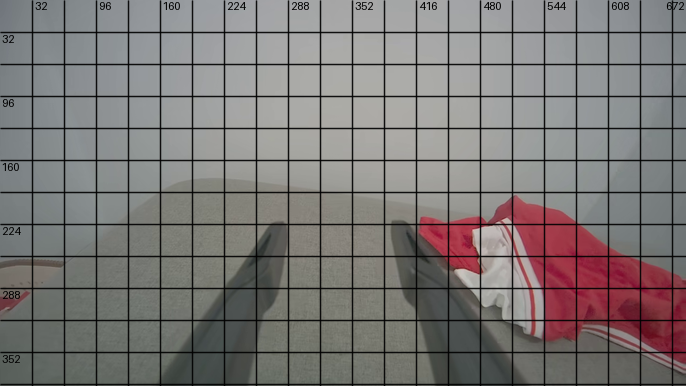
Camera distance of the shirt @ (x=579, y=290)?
10.0 inches

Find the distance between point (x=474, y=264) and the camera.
12.2 inches

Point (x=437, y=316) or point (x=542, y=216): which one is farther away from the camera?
Point (x=542, y=216)

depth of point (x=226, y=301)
2.7 inches

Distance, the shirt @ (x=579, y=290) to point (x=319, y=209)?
12.7 inches

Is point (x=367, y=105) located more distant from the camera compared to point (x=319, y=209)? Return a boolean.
True

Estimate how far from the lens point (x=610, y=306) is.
9.3 inches

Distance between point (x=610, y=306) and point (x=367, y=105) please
18.5 inches

